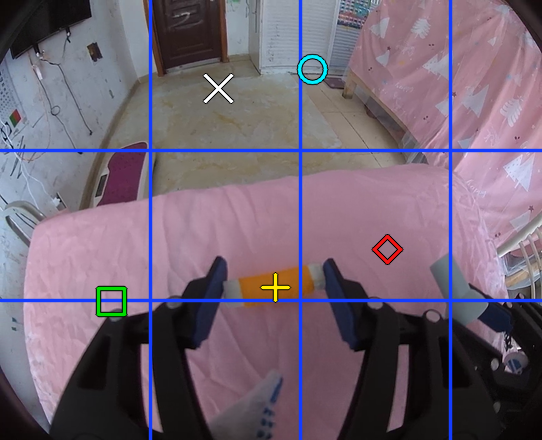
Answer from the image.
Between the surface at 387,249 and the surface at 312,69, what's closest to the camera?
the surface at 387,249
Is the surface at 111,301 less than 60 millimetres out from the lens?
no
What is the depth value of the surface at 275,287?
104 millimetres
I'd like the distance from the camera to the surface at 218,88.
1644 millimetres
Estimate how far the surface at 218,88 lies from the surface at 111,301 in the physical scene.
2006 millimetres
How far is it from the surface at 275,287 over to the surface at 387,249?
97 millimetres
